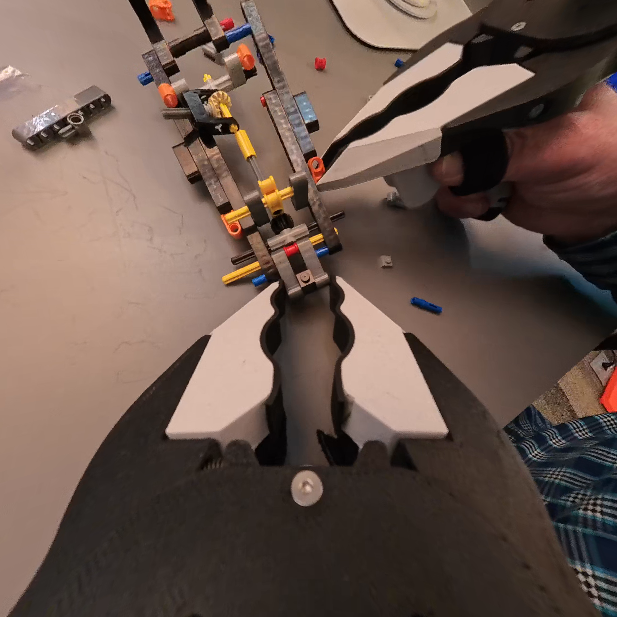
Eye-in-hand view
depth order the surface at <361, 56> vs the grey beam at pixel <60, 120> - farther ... the surface at <361, 56>
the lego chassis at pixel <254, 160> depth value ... 14.9 centimetres
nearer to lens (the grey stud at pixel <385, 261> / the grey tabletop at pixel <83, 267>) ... the grey tabletop
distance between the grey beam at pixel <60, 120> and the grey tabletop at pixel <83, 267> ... 8.4 centimetres
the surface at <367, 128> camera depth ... 14.7 centimetres
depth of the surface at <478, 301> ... 20.8 centimetres
